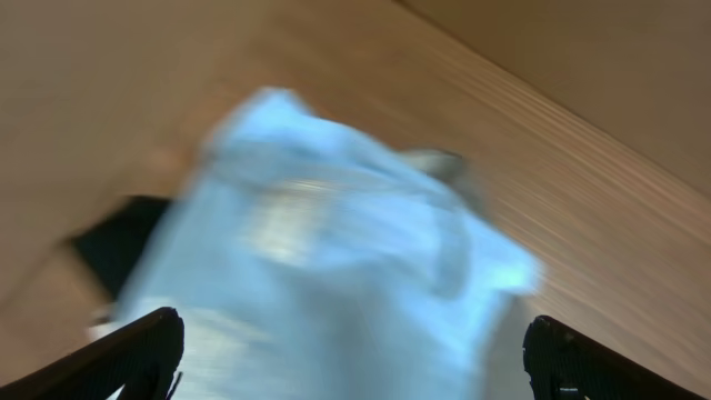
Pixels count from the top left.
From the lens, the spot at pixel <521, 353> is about 32 cm away.
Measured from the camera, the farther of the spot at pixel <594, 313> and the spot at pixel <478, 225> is the spot at pixel <594, 313>.
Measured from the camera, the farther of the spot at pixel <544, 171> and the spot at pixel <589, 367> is the spot at pixel <544, 171>.
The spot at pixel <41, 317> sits 32 cm from the camera.
